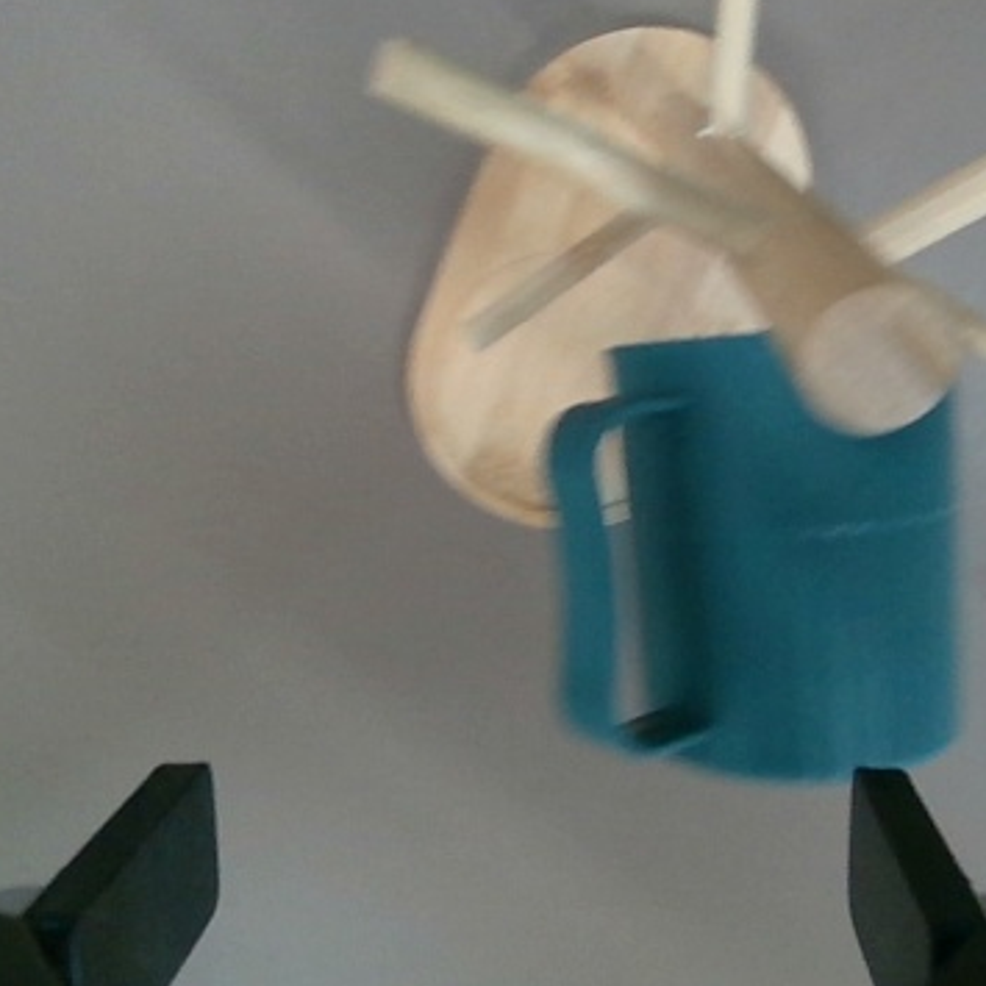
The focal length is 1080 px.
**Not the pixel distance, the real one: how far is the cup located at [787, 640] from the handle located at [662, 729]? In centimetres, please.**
Close to 3.5 centimetres.

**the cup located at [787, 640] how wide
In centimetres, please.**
8.5 centimetres, roughly.

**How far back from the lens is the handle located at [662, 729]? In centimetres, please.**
Around 23.5 centimetres.

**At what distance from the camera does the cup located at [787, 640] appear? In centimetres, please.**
Roughly 22.4 centimetres from the viewpoint.

